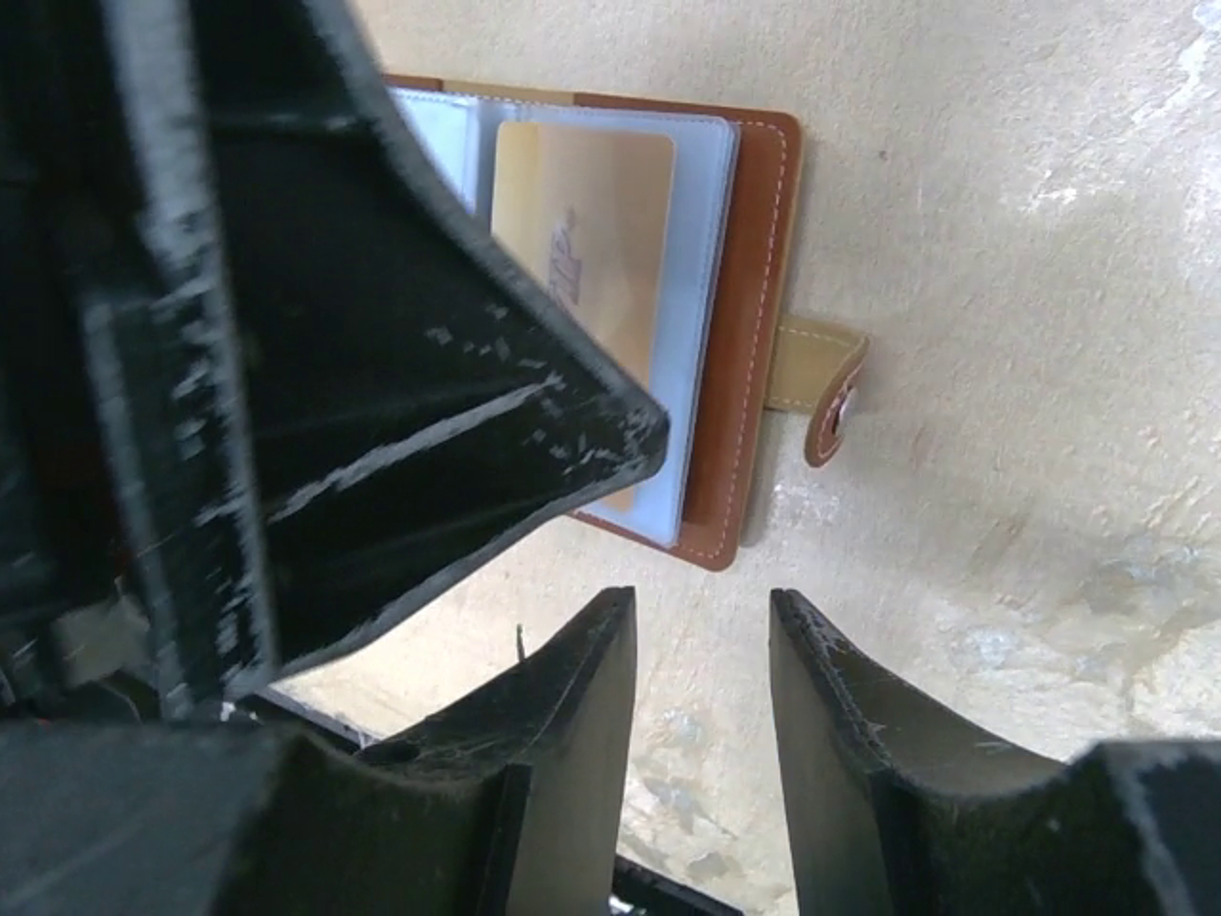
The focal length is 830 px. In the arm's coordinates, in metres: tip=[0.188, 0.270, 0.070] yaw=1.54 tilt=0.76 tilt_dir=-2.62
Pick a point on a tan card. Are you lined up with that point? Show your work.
Tan card: at (579, 176)
Spot straight below the gripper: (810, 535)
Error right in the image ≈ -0.054 m
Error up in the image ≈ 0.084 m
Image right, in the arm's axes = (cos(yaw), sin(yaw)) = (cos(1.54), sin(1.54)) = (0.031, 1.000)
Image up, in the arm's axes = (-sin(yaw), cos(yaw)) = (-1.000, 0.031)
Move = error right · image right + error up · image up = -0.054 · (0.031, 1.000) + 0.084 · (-1.000, 0.031) = (-0.086, -0.051) m
Target = tip + move = (0.188, 0.270) + (-0.086, -0.051) = (0.102, 0.219) m
Distance to move = √((-0.086)² + (-0.051)²) = 0.100 m
Lined up (within 0.02 m)? 0.100 ≥ 0.02, so no
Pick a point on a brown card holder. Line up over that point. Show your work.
Brown card holder: at (781, 357)
Spot straight below the gripper: (810, 535)
Error right in the image ≈ -0.007 m
Error up in the image ≈ 0.043 m
Image right, in the arm's axes = (cos(yaw), sin(yaw)) = (cos(1.54), sin(1.54)) = (0.031, 1.000)
Image up, in the arm's axes = (-sin(yaw), cos(yaw)) = (-1.000, 0.031)
Move = error right · image right + error up · image up = -0.007 · (0.031, 1.000) + 0.043 · (-1.000, 0.031) = (-0.043, -0.006) m
Target = tip + move = (0.188, 0.270) + (-0.043, -0.006) = (0.145, 0.264) m
Distance to move = √((-0.043)² + (-0.006)²) = 0.043 m
Already lined up (within 0.02 m)? 0.043 ≥ 0.02, so no
